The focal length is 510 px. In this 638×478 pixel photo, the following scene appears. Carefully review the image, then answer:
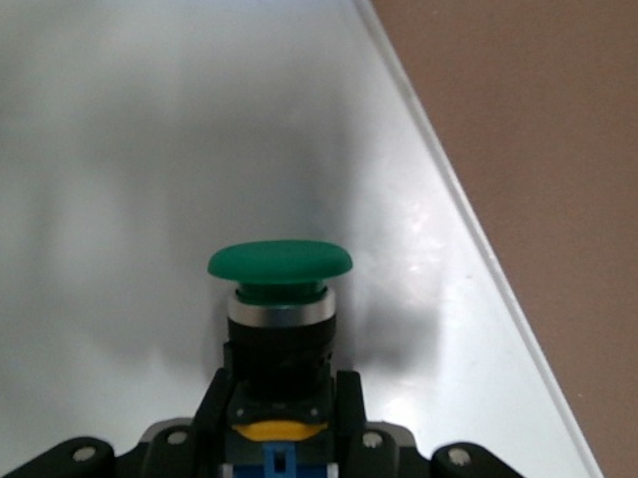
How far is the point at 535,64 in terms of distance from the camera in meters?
0.226

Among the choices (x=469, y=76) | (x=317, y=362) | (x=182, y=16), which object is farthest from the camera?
(x=469, y=76)

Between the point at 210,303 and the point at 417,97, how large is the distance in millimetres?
131

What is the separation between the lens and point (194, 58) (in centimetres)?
16.5

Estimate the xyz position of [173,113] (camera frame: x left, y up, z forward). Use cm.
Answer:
(4.8, 4.2, 16.7)

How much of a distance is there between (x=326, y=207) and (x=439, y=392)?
0.076m

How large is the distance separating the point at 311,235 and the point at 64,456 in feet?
0.308

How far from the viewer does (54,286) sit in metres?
0.173

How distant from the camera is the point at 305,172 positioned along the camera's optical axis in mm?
170

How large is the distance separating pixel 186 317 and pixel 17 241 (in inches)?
2.47

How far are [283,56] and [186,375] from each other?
0.113 m

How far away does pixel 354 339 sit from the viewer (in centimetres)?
17.8

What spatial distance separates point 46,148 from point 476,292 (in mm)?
154

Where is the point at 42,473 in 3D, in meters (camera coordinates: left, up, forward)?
(0.057, -0.049, 0.107)

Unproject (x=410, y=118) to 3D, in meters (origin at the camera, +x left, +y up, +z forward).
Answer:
(-0.031, 0.041, 0.170)

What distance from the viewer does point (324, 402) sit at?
13.3cm

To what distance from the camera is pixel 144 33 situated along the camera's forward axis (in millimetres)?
164

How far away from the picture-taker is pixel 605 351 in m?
0.242

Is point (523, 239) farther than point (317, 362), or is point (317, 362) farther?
point (523, 239)

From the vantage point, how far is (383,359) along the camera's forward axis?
0.586ft

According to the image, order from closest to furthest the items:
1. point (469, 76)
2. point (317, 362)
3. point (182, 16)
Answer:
point (317, 362) < point (182, 16) < point (469, 76)

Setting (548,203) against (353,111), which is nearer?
(353,111)

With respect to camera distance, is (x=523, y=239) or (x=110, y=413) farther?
(x=523, y=239)
